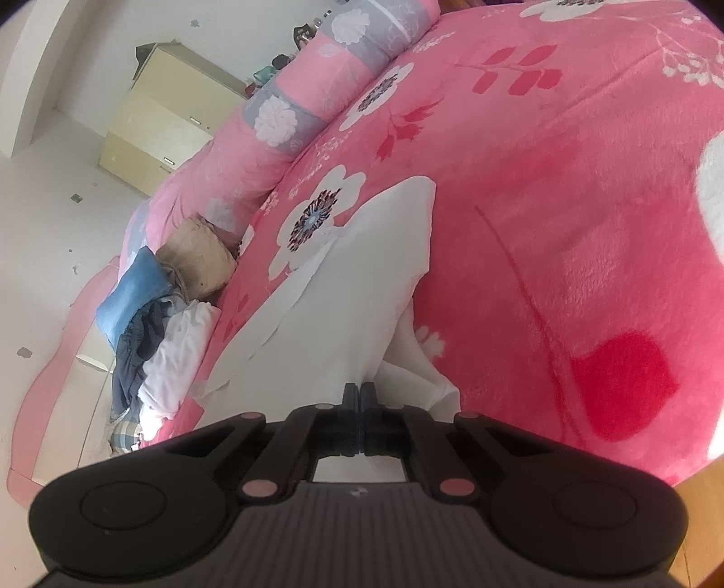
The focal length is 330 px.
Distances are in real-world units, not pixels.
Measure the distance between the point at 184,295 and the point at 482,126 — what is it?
30.43 inches

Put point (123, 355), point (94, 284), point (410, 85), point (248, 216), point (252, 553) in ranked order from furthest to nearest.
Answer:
point (94, 284)
point (248, 216)
point (123, 355)
point (410, 85)
point (252, 553)

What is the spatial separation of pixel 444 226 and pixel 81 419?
61.74 inches

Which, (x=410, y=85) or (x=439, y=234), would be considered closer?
(x=439, y=234)

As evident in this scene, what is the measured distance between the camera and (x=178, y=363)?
2.298 feet

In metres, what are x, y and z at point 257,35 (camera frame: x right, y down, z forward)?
(-0.741, -2.005, 1.775)

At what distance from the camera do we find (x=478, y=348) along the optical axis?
6.84 inches

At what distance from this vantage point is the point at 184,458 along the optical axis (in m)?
0.06

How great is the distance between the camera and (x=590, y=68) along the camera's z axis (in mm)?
181

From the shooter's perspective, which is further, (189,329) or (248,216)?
(248,216)

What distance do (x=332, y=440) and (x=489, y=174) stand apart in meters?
0.23

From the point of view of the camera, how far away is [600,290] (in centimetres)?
12.9

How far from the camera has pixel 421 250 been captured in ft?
0.79

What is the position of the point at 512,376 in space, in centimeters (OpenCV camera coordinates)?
(7.5, 3.3, 15.1)

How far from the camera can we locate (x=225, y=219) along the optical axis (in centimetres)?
87.3

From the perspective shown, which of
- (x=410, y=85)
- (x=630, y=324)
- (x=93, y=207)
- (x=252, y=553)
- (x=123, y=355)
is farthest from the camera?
(x=93, y=207)

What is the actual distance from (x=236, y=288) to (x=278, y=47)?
2191 millimetres

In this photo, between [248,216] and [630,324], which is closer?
[630,324]

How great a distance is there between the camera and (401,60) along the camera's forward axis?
676 millimetres

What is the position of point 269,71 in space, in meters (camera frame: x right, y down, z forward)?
(-0.638, -1.694, 1.892)

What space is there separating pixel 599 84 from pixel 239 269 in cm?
81.5

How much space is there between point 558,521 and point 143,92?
263.9 centimetres

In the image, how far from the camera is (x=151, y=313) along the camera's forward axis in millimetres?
717
